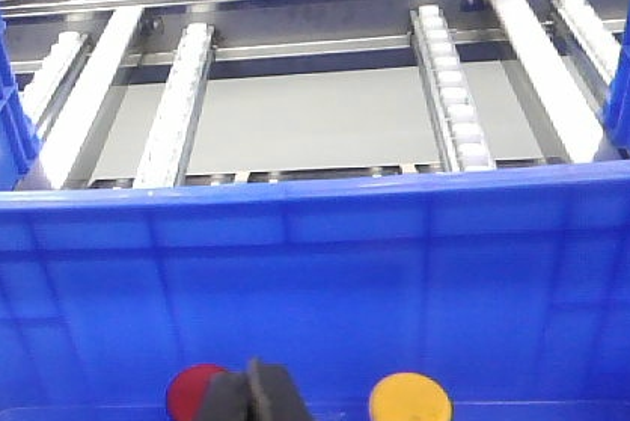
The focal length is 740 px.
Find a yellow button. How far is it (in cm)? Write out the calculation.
Location: (412, 409)
Opposite edges: (370, 410), (451, 410)
Size in the image = 451 - 370 = 81 px
Physical size ≈ 3.8 cm
Depth = focal length · physical size / size in the image = 740 · 3.8 / 81 = 34.7 cm
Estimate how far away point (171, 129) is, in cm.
78.5
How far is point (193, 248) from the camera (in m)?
0.388
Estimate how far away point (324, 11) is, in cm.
101.3
